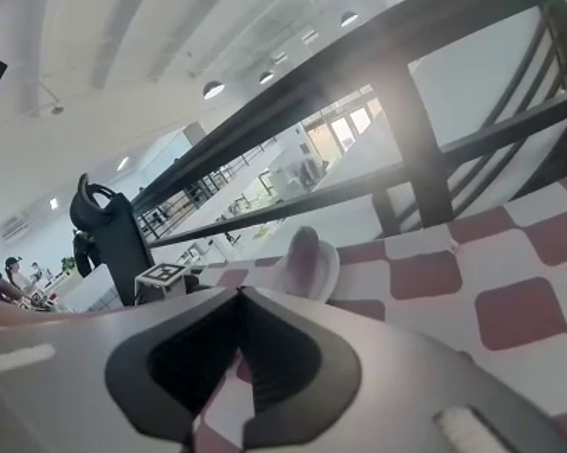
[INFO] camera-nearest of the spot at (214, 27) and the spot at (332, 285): spot at (332, 285)
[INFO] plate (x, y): (323, 267)
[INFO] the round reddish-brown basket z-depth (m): no round reddish-brown basket visible
